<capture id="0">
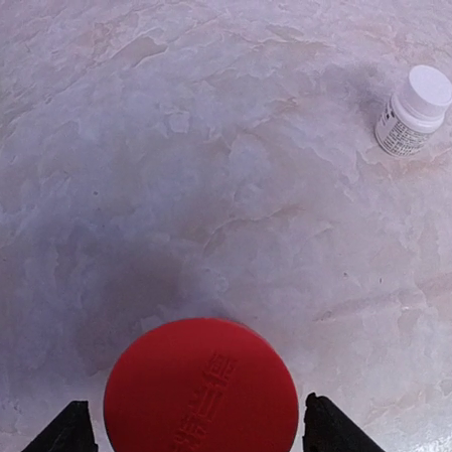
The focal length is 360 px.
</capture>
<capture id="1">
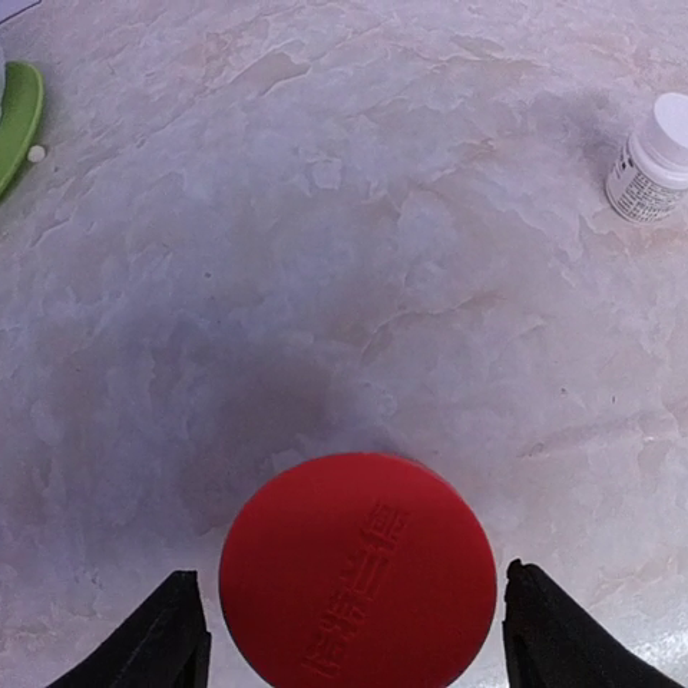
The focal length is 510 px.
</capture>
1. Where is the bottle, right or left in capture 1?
right
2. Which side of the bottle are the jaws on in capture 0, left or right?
left
